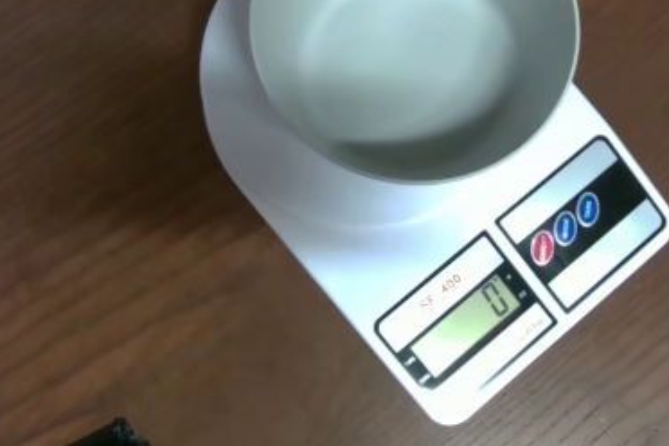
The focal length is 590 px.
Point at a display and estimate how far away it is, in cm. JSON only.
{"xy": [491, 303], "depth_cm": 26.8}
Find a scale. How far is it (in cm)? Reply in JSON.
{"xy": [463, 267], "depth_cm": 26.6}
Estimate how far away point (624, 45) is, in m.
0.305
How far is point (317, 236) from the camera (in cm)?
25.8
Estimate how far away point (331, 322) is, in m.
0.279
